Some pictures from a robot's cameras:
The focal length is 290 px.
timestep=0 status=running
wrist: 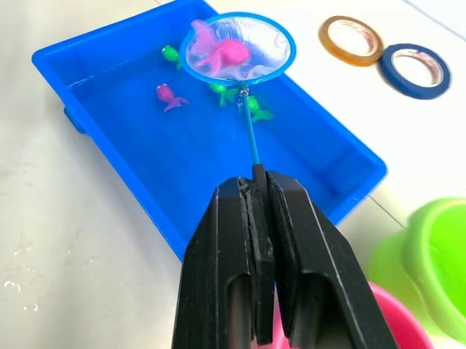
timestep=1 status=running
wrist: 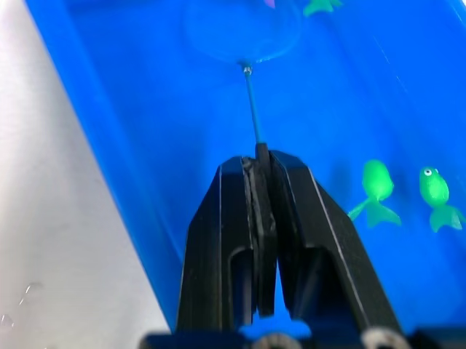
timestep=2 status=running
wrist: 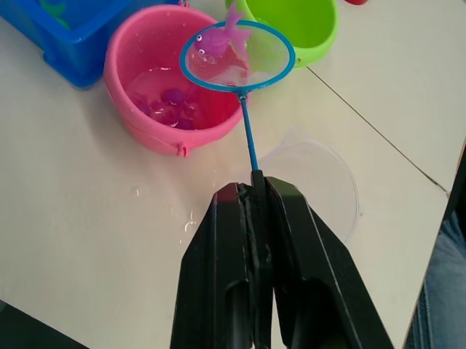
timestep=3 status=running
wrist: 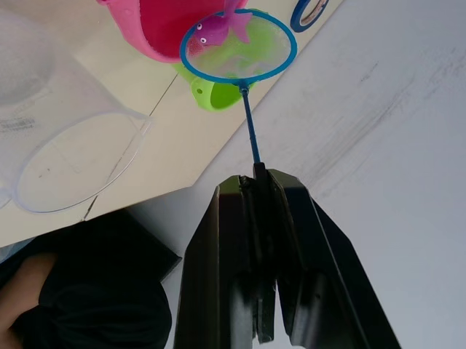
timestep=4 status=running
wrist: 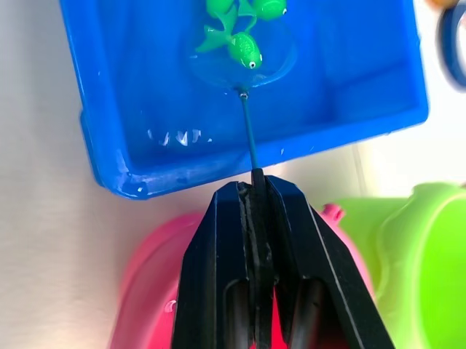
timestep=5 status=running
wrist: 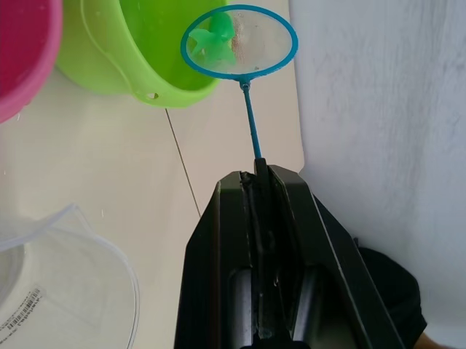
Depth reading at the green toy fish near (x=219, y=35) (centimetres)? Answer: 18.3cm
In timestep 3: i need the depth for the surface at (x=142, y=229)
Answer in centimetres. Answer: 94.0cm
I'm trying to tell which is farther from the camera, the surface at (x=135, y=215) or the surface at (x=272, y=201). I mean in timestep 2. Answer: the surface at (x=135, y=215)
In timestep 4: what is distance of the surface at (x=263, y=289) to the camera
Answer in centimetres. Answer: 6.1cm
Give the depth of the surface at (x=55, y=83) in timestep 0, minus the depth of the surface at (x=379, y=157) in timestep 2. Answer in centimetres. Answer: -12.7cm
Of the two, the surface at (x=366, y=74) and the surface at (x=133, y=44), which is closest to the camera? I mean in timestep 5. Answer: the surface at (x=133, y=44)
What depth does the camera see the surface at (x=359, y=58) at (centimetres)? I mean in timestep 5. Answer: 54.9cm
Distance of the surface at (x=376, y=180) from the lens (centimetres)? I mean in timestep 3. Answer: 68.0cm
